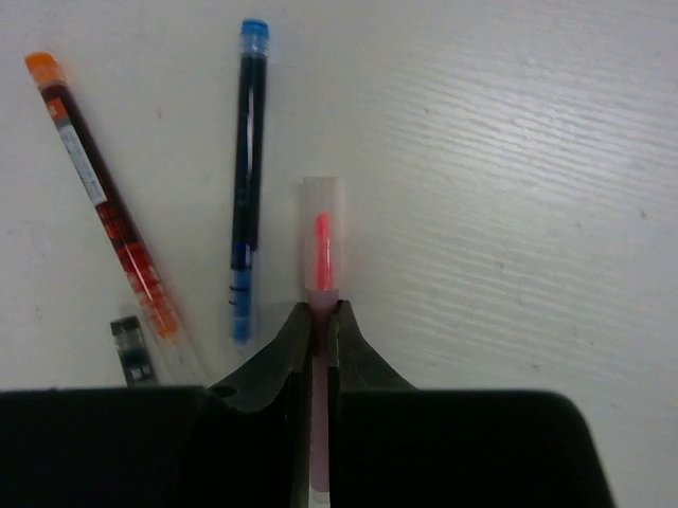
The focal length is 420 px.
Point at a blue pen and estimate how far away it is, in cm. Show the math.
Position in the image: (247, 180)
Edge pixels: (240, 344), (255, 20)
Size in the image = √((255 - 240)² + (344 - 20)²) = 324 px
Actual size ≈ 11.4 cm
Depth = focal length · actual size / size in the image = 420 · 11.4 / 324 = 14.8 cm
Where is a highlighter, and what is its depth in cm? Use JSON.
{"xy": [322, 238], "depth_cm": 15.0}
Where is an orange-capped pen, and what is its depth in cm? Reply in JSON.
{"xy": [101, 201], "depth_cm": 15.0}
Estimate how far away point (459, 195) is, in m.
0.145
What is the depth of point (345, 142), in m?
0.147
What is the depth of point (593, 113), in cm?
13.9
